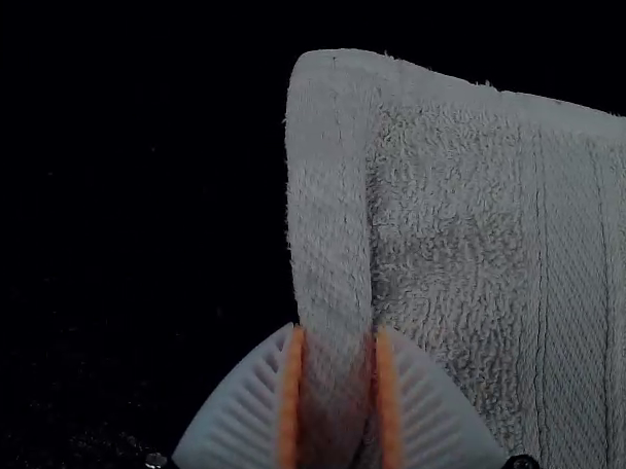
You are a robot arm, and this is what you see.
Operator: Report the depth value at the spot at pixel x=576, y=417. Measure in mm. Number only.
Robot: 141
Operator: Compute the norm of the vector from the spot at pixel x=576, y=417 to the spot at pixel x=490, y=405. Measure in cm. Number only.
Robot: 2.8
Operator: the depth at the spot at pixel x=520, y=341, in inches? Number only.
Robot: 5.8
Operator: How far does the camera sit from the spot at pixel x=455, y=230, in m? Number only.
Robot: 0.154
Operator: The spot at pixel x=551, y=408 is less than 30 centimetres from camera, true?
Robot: yes
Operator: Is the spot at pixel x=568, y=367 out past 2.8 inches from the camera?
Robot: yes
